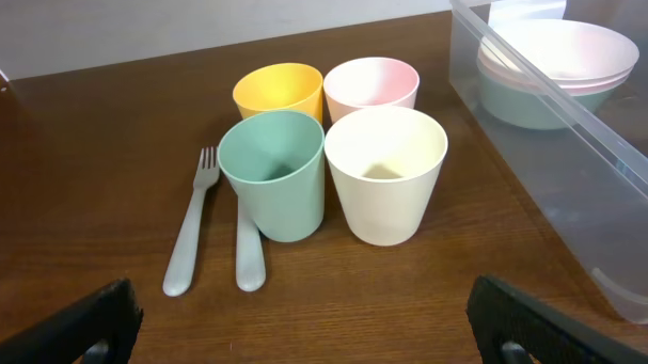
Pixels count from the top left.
Question: If the gripper slid straight sideways into the white fork located at (182, 263), which side of the white fork located at (182, 263), as the camera sees it, would not take the hit, right or left?
Answer: Left.

Question: If the photo were rotated 180 degrees, which side would the container located at (573, 154) end up on, right or left?
Answer: Left.

